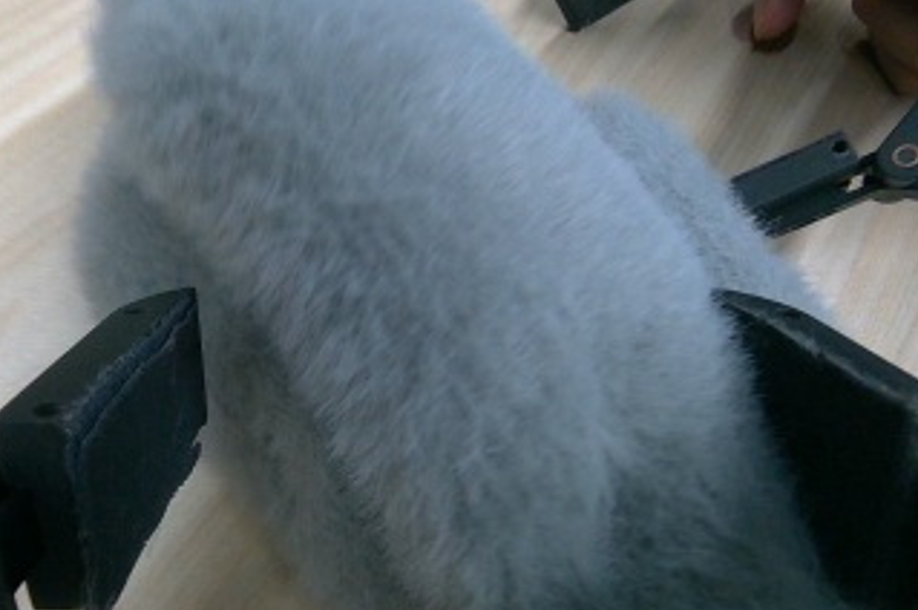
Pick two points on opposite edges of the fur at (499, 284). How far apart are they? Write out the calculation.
True size ≈ 13.8 cm
Endpoints: (87, 284), (801, 284)
Apparent size = 801 − 87 = 714 px
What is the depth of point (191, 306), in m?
0.09
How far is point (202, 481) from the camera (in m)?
0.12
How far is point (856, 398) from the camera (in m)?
0.07
